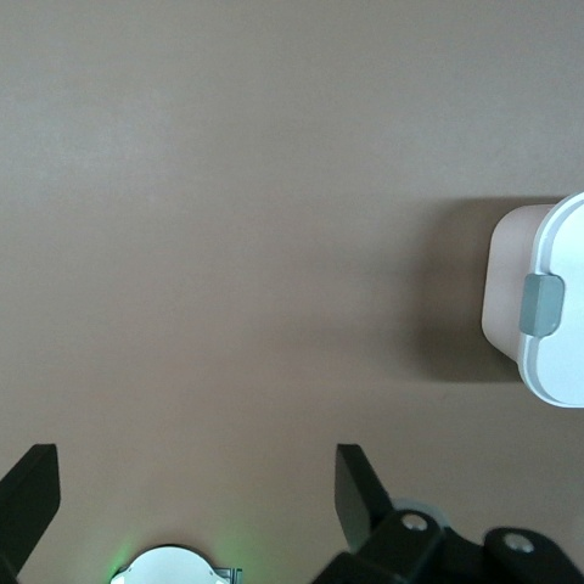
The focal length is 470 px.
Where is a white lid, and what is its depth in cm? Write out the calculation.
Pixel: (566, 349)
Edge pixels: (565, 200), (565, 405)
Size in the image = 405 − 200 = 205 px
Physical size ≈ 22.0 cm
Depth = focal length × physical size ÷ size in the image = 470 × 22.0 ÷ 205 = 50.4 cm
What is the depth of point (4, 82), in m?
0.598
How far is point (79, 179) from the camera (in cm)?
61.8
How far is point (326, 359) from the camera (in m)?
0.654
